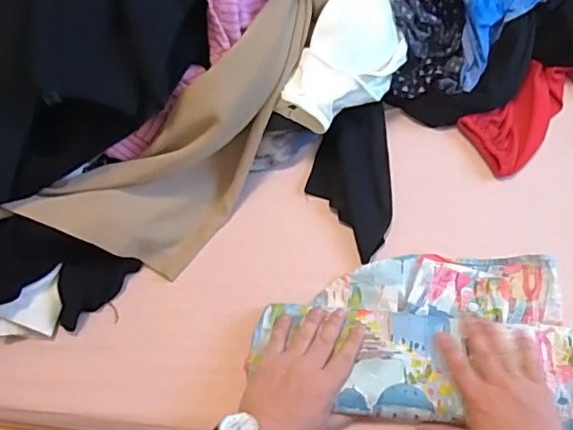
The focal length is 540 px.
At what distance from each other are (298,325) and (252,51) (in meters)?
0.303

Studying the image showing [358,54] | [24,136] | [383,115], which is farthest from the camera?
[383,115]

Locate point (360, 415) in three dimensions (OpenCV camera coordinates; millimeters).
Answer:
(80, 215, 570)

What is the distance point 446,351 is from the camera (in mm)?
566

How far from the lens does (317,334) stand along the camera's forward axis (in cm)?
59.6

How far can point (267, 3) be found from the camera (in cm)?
62.0

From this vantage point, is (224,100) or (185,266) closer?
(224,100)

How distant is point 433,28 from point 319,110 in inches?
7.61

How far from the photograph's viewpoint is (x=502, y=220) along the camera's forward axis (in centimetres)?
65.5

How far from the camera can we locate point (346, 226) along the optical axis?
0.669m

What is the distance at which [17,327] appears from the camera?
65.0cm

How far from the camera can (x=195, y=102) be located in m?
0.618

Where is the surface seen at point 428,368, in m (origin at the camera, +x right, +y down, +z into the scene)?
(0.153, 0.164, 0.561)

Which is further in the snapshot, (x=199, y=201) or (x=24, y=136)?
(x=199, y=201)

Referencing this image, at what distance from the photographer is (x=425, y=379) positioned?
557 mm

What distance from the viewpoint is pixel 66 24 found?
21.34 inches

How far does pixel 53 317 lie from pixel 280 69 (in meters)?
0.387

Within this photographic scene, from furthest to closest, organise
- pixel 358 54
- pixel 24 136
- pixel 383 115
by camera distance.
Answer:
pixel 383 115, pixel 358 54, pixel 24 136

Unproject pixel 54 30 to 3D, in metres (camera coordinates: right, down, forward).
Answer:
(-0.212, -0.170, 0.541)

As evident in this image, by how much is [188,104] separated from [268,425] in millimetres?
351

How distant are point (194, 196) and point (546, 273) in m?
0.428

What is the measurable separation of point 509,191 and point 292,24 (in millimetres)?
334
